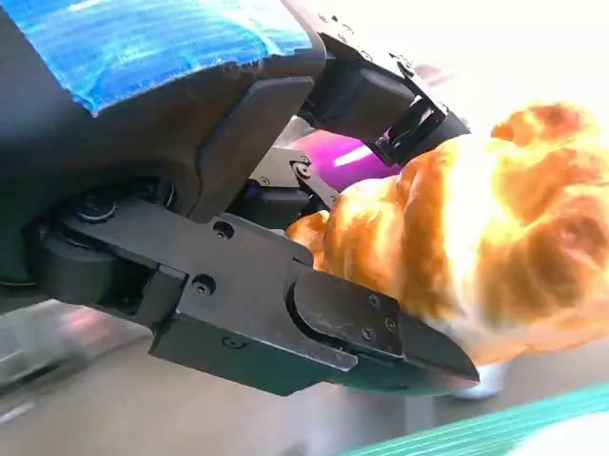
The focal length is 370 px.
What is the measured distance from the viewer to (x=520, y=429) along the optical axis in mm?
349

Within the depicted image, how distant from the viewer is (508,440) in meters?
0.341

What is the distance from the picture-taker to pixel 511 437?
1.124ft
